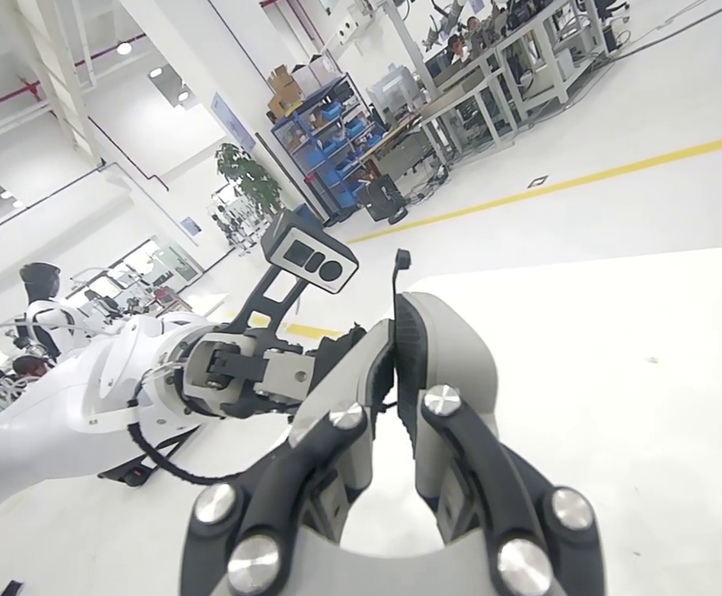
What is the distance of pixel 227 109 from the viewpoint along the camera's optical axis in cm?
474.8

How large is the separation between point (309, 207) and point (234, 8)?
7.667 feet

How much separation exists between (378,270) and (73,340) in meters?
2.08

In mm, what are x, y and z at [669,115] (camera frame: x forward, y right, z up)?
(2015, 1859, 1085)

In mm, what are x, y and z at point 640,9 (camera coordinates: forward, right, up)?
(3851, 3141, 3207)

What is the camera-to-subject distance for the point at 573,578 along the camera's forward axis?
0.182ft

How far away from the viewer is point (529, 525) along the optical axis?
6.0 cm

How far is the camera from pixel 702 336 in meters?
0.32

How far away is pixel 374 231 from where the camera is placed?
155.77 inches

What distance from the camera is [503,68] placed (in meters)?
3.25

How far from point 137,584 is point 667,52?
500.8 centimetres

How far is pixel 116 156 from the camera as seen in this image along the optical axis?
21.530 ft

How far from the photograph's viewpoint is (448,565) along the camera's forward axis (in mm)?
57

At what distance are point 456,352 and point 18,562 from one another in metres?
4.22

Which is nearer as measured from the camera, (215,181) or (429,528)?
(429,528)

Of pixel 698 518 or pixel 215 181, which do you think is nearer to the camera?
pixel 698 518

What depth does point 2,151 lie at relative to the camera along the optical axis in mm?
6211

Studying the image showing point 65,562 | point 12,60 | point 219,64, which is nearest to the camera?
point 65,562

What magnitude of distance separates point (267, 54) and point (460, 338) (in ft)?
18.46

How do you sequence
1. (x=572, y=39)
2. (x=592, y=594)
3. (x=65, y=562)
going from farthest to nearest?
(x=572, y=39), (x=65, y=562), (x=592, y=594)

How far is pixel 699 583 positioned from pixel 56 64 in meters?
7.88

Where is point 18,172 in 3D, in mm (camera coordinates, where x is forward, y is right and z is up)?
(6295, -5357, 1952)
